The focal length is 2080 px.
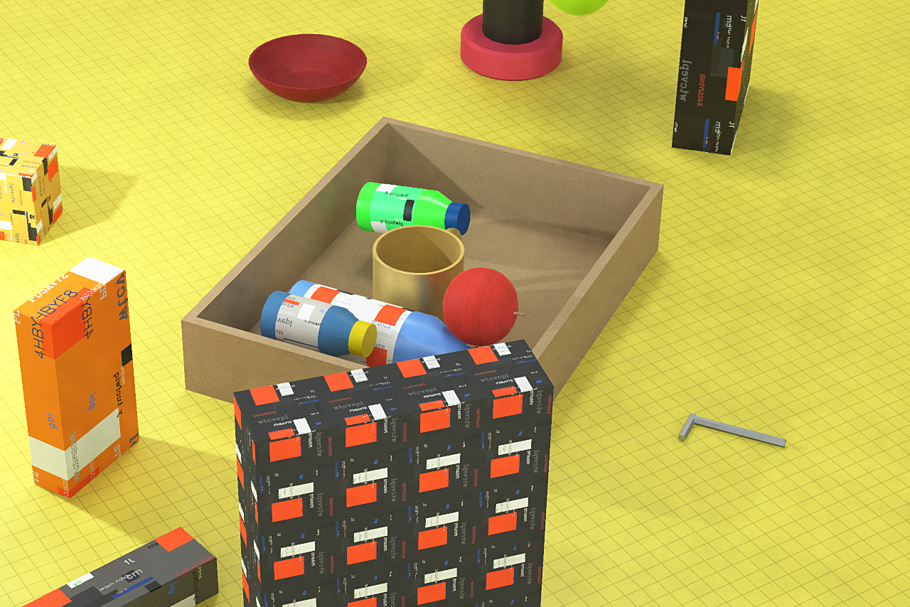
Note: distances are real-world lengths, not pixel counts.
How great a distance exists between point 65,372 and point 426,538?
38.4 cm

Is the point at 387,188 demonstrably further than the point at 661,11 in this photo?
No

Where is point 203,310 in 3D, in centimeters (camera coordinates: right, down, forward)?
(-21.9, 0.6, 181.6)

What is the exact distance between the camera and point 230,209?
2093 mm

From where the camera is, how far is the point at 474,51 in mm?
2324

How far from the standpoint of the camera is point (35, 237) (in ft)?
6.642

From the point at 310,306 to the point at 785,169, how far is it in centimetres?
61.8

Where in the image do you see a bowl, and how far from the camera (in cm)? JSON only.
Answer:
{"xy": [307, 66], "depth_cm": 233.1}

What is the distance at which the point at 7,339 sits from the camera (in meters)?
1.900

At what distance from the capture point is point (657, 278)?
2006 millimetres

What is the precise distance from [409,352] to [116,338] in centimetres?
26.4

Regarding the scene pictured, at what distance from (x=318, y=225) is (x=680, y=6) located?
27.33 inches

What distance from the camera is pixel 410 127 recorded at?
6.844 feet

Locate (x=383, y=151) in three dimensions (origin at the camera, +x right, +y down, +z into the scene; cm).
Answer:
(-7.2, -15.4, 210.2)

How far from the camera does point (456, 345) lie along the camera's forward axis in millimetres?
1822

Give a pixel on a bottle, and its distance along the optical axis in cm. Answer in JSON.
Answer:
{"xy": [407, 209], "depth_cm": 195.5}

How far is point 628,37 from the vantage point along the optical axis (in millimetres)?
2423

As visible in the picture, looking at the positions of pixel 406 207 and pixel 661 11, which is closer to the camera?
pixel 406 207
